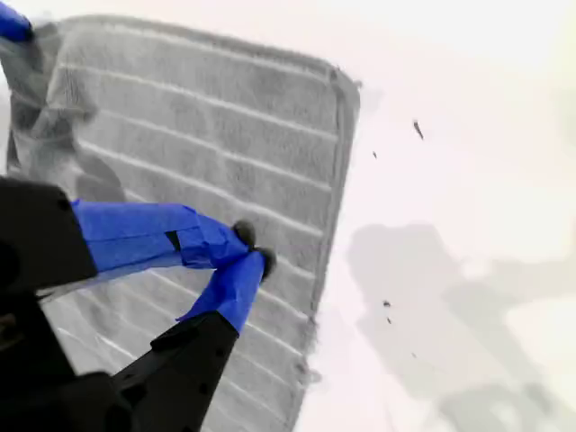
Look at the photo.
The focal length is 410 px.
Could you check if the spot at x=346, y=90 is closer to the camera than 30 centimetres? Yes or no? yes
Can you tell how far the spot at x=511, y=382 is from the camera? Round it. Don't use digits. nineteen centimetres
What's nearer the camera in this picture, the spot at x=378, y=416 or the spot at x=101, y=337? the spot at x=378, y=416
